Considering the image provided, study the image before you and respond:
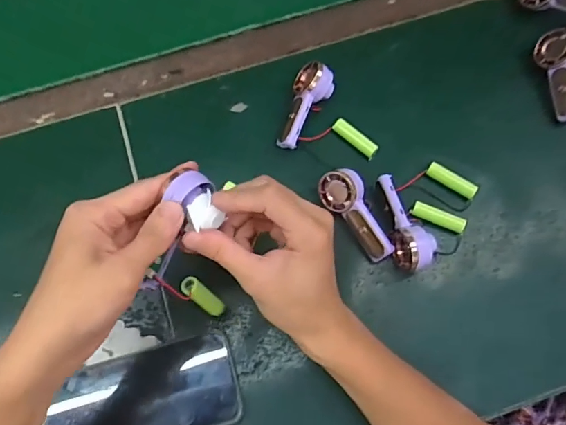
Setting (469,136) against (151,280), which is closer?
(151,280)

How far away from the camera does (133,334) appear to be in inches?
16.91

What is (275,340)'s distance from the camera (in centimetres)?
42.5

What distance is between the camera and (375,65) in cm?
50.5

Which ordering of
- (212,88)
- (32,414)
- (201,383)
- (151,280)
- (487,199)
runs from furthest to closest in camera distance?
(212,88), (487,199), (201,383), (151,280), (32,414)

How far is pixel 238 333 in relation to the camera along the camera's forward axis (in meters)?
0.425

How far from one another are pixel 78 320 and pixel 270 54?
13.98 inches

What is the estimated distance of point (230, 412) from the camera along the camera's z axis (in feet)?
1.301

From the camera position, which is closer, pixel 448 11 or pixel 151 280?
pixel 151 280

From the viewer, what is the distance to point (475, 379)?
0.406m

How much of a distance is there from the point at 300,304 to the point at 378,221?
0.151m

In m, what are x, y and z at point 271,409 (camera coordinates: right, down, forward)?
(-0.010, 0.170, 0.407)

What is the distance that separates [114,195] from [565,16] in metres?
0.482

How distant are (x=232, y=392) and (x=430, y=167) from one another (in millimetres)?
278

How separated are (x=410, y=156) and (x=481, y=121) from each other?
0.281 feet

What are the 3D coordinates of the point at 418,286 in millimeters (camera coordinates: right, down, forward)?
(125, 68, 434)

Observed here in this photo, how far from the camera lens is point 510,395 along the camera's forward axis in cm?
40.3

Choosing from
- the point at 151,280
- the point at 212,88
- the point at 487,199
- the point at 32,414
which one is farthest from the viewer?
the point at 212,88

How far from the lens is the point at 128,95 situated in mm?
501

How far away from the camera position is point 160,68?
512 millimetres

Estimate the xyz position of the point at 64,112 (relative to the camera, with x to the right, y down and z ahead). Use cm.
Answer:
(-23.1, -10.6, 49.9)

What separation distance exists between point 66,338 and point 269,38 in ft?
1.270
